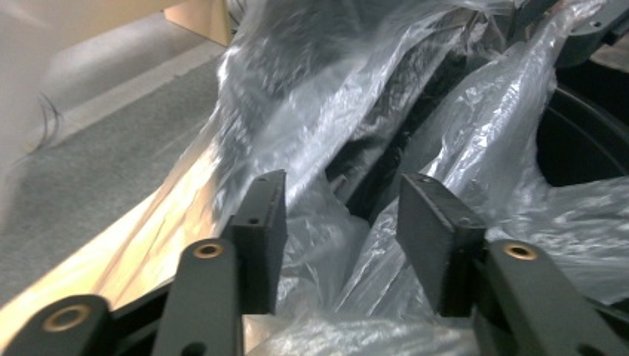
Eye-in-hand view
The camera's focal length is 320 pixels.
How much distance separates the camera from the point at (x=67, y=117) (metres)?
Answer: 1.512 m
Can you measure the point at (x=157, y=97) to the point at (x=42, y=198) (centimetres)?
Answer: 68.5 cm
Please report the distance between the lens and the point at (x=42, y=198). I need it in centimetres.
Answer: 122.7 cm
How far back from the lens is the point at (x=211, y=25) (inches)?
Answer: 77.6 in
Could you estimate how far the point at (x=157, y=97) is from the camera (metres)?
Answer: 1.636 m
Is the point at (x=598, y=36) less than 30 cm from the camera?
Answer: Yep
